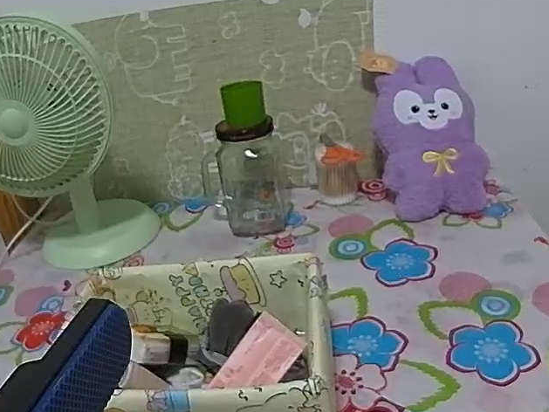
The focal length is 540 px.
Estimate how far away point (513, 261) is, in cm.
56.6
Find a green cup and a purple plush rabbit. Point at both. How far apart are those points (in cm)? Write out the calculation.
Green cup: at (243, 104), depth ≈ 62.5 cm
Purple plush rabbit: at (433, 141), depth ≈ 67.1 cm
Difference in the image plane ≈ 23.4 cm
Depth difference = 67.1 - 62.5 = 4.6 cm
Distance = √(difference in the image plane² + depth difference²) = √(23.4² + 4.6²) = 23.8 cm
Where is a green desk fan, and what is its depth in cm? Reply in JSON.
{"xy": [31, 122], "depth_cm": 50.3}
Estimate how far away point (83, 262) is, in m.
0.617
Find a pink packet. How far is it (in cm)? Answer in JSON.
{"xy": [260, 355], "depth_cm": 36.1}
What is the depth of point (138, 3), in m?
0.695
